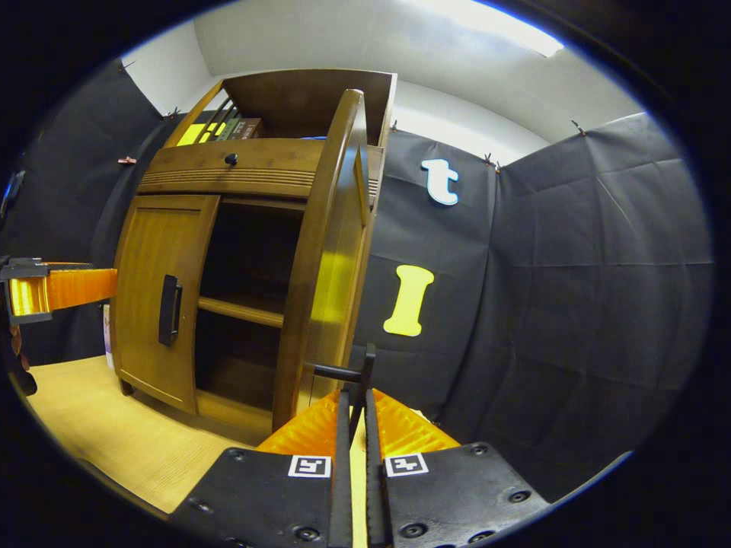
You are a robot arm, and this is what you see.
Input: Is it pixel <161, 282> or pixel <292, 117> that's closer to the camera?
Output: Pixel <161, 282>
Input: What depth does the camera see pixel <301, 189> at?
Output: 38.3 cm
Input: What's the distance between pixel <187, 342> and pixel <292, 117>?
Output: 90.5 cm
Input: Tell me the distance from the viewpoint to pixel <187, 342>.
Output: 35.1 cm
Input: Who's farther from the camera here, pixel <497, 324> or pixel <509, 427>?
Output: Pixel <497, 324>
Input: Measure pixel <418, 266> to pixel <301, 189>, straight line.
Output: 70.7 cm
